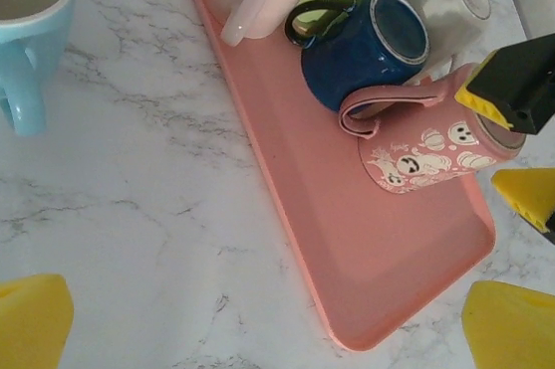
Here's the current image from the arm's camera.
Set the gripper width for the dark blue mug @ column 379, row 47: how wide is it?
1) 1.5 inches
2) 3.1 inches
2) 3.1 inches

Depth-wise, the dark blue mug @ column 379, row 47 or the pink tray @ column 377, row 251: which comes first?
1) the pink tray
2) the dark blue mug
2) the dark blue mug

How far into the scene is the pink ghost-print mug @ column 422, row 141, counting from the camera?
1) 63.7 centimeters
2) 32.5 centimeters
2) 32.5 centimeters

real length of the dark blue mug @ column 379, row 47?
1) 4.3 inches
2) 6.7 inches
1) 4.3 inches

